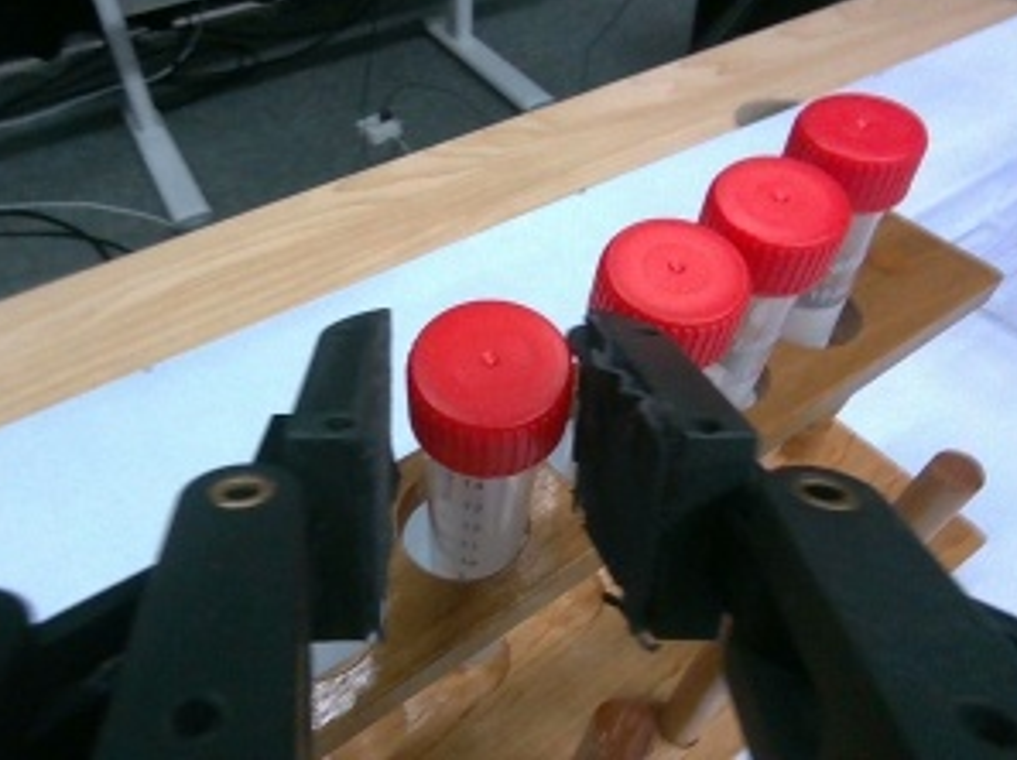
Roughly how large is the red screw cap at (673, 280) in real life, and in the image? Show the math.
Physical size ~ 1.7 cm
Endpoints: (610, 247), (740, 316)
Apparent size = sqrt((740 - 610)**2 + (316 - 247)**2) = 147 px
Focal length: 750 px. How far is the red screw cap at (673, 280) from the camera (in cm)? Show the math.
Depth = focal length * physical size / apparent size = 750 * 1.7 / 147 = 8.7 cm
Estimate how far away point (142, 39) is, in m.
1.82
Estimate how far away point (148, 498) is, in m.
0.24
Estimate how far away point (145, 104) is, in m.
1.48
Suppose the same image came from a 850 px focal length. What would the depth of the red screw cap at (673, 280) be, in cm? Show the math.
Depth = focal length * physical size / apparent size = 850 * 1.7 / 147 = 9.8 cm
